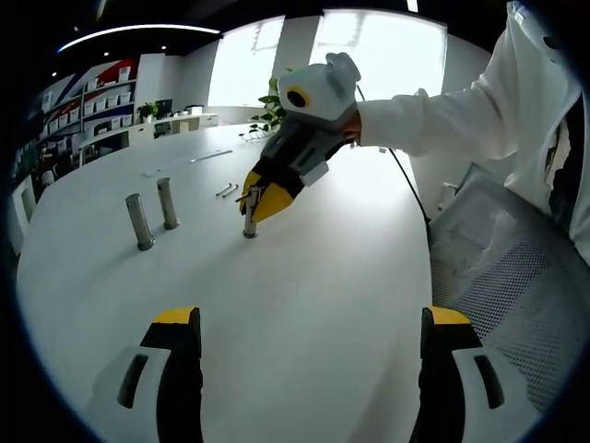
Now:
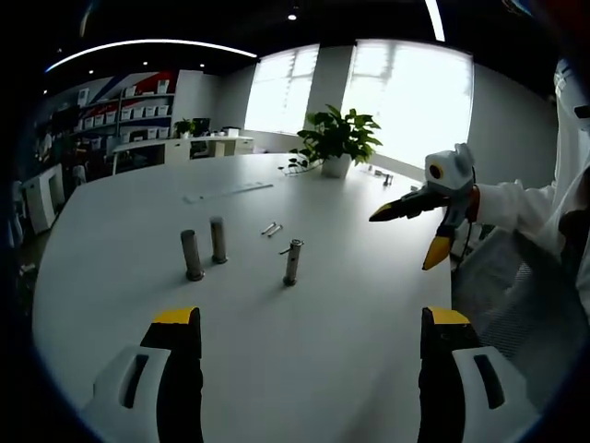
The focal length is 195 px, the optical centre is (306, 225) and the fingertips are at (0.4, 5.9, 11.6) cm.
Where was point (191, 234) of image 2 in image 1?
[135, 198]
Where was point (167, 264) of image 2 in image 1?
[120, 238]
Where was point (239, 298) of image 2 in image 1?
[190, 261]
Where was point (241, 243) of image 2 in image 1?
[194, 206]
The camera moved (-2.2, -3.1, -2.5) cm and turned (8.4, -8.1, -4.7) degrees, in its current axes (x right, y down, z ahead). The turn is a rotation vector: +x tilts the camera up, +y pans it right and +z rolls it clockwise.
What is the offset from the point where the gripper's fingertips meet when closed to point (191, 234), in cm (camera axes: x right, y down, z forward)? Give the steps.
In image 1: (135, 198)
Lens distortion: too large to triangulate
Depth by eye ~ 20.0 cm
Right of the camera ~ -13.4 cm
Down from the camera ~ 1.0 cm
From the fingertips = (right, down, depth) - fingertips = (-13.4, 1.0, 20.0) - (0.4, 5.9, 11.6) = (-13.8, -4.9, 8.4) cm
Between the fingers? no
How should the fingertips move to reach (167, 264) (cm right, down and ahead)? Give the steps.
In image 1: (120, 238)
Lens distortion: too large to triangulate
Depth by eye ~ 22.8 cm
Right of the camera ~ -20.3 cm
Down from the camera ~ 5.6 cm
From the fingertips = (right, down, depth) - fingertips = (-20.3, 5.6, 22.8) - (0.4, 5.9, 11.6) = (-20.7, -0.3, 11.2) cm
Between the fingers? no
